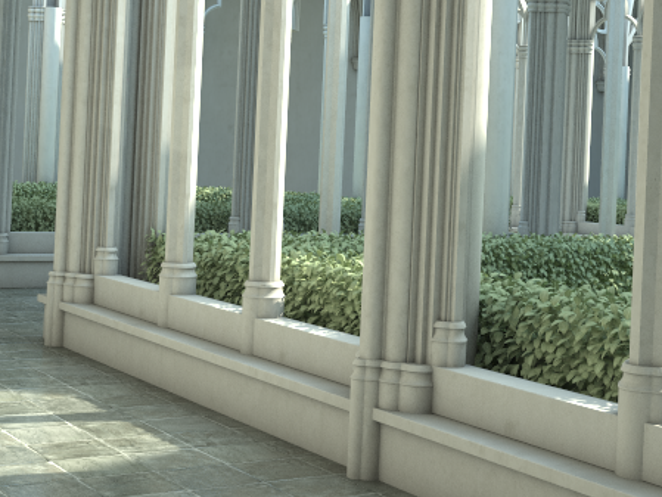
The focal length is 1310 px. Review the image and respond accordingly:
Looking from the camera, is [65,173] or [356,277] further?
[65,173]

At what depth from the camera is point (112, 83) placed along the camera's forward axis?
1025cm

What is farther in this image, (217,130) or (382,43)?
(217,130)

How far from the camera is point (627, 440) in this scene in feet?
17.0

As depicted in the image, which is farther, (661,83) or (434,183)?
(434,183)

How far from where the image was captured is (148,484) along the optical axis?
6285 millimetres

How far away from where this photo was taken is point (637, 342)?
518 cm

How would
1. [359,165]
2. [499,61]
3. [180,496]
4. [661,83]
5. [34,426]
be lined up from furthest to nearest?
1. [359,165]
2. [499,61]
3. [34,426]
4. [180,496]
5. [661,83]

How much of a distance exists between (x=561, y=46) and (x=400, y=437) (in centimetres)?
1302

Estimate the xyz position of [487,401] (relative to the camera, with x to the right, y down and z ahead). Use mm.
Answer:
(715, 697, 6020)

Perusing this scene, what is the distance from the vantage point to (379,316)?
649 cm

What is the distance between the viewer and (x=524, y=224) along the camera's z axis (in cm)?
1870

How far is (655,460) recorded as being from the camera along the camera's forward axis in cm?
510

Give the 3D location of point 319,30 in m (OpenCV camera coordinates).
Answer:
(-0.29, -5.25, 31.19)

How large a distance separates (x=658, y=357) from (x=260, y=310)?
3311 mm

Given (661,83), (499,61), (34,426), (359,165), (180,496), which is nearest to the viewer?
(661,83)

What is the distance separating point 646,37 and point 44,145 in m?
19.4

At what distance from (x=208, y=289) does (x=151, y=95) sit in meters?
1.77

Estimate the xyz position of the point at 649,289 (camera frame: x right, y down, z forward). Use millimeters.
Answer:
(1261, 163, 5158)

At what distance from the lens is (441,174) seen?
20.9ft

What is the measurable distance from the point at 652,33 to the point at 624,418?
60.2 inches

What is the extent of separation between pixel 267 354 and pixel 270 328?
0.53ft

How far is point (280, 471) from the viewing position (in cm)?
663
